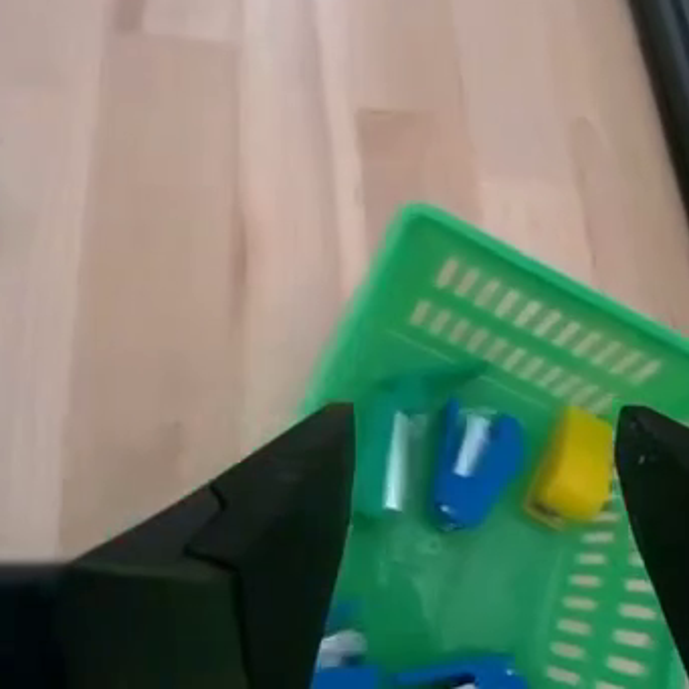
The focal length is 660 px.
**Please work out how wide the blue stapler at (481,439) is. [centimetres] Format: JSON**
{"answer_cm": 2.6}

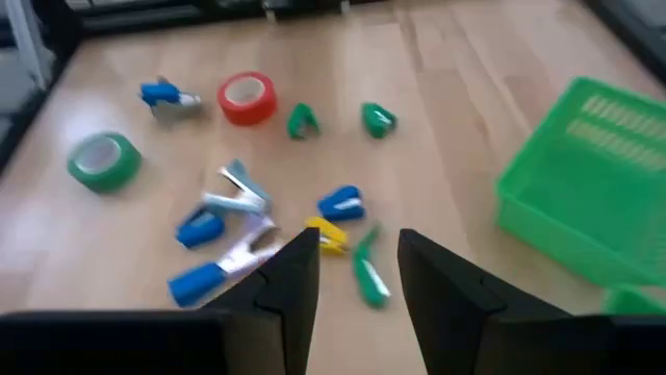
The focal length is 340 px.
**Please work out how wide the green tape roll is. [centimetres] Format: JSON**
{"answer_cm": 5.8}

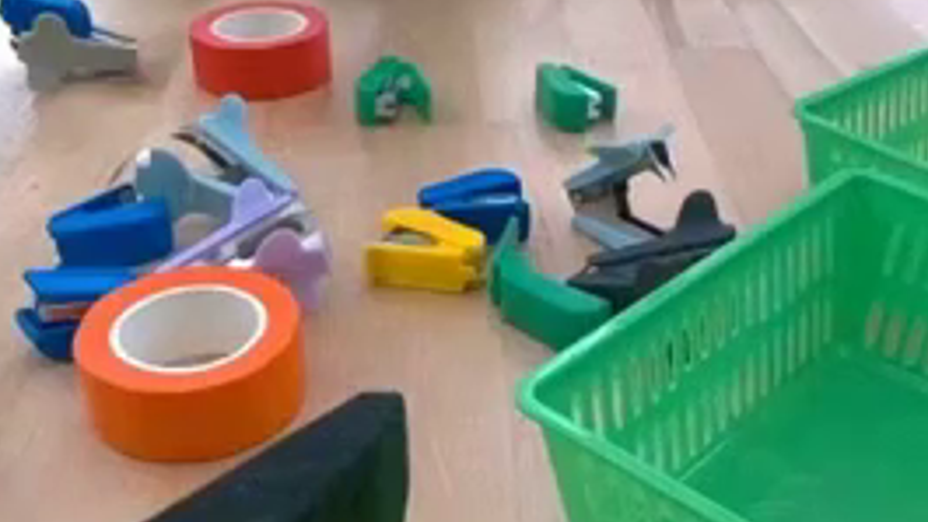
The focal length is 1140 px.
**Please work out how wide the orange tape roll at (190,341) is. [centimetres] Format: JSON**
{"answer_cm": 5.8}

